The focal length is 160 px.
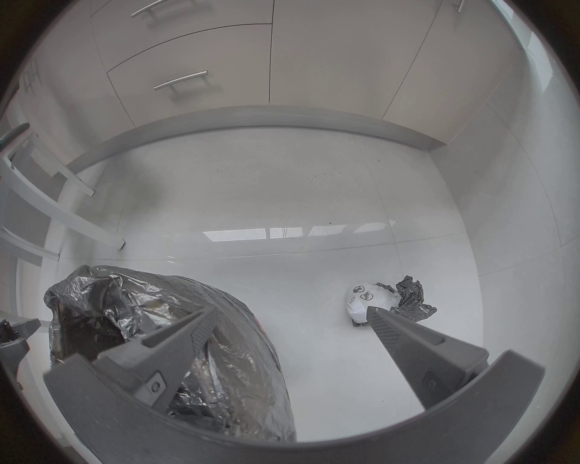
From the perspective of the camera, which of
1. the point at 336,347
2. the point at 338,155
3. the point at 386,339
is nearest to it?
the point at 386,339

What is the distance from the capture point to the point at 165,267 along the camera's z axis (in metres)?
0.299

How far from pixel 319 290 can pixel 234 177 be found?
1.178 ft

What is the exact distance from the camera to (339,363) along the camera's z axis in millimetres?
270

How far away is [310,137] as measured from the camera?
0.496m

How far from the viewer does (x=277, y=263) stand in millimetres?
335

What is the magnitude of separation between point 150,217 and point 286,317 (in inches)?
17.03

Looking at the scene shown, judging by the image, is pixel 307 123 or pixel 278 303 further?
pixel 307 123

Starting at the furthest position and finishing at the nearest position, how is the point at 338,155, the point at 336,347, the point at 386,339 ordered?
the point at 338,155, the point at 336,347, the point at 386,339

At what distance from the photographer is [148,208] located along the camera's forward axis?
0.343 m

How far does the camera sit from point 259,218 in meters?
0.367

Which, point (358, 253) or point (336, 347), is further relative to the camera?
point (358, 253)

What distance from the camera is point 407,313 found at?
24.5 cm

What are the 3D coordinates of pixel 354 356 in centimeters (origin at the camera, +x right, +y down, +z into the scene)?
(14.4, 27.7, 27.7)

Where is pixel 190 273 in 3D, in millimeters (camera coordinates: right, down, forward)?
(-220, 92, 303)

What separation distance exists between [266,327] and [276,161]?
0.429 meters

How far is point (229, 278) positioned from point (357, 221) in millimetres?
342

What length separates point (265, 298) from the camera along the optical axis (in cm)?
30.6

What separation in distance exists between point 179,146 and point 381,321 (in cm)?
66.9

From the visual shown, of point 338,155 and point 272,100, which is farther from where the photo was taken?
point 338,155

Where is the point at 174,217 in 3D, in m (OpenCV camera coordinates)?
(-0.294, -0.036, 0.343)

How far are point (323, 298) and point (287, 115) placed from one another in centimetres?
56.3

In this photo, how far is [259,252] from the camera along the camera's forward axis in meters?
0.338
